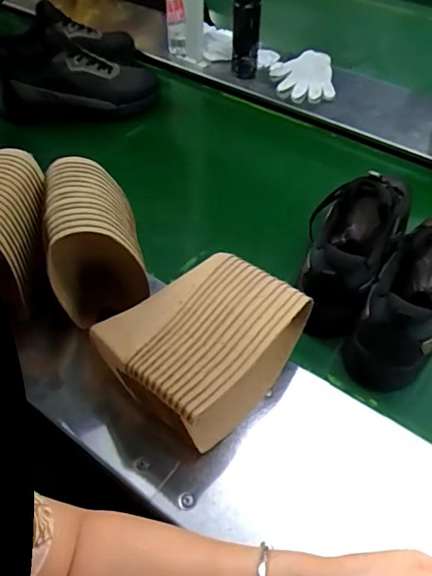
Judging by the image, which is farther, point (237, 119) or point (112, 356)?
point (237, 119)

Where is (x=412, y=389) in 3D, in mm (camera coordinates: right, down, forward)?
(253, 131, 594)

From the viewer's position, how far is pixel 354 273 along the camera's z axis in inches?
22.10

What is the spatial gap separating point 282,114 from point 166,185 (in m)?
0.300

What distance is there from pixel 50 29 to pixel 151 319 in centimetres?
73.6

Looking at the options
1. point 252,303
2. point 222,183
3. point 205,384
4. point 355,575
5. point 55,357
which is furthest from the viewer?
point 222,183

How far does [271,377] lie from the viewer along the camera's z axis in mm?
543

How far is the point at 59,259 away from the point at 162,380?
193 millimetres

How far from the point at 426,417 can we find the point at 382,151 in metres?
0.569

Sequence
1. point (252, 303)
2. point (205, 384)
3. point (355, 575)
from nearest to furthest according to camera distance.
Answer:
point (355, 575) → point (205, 384) → point (252, 303)

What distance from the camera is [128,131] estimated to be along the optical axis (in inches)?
36.53

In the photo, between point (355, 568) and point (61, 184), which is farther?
point (61, 184)

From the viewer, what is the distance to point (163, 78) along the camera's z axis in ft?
3.644

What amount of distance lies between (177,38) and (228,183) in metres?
0.388

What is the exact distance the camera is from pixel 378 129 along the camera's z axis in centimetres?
103.0

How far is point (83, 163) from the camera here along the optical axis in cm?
53.3

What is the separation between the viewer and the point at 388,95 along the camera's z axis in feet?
3.438

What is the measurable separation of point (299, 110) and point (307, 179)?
164 mm

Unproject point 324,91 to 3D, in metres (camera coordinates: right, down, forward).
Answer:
(0.238, -0.432, 1.013)

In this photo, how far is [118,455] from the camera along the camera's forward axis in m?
0.501

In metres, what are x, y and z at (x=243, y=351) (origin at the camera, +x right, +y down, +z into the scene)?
(0.027, 0.063, 0.454)

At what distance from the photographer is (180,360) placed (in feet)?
1.485

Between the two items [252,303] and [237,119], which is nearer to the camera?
[252,303]
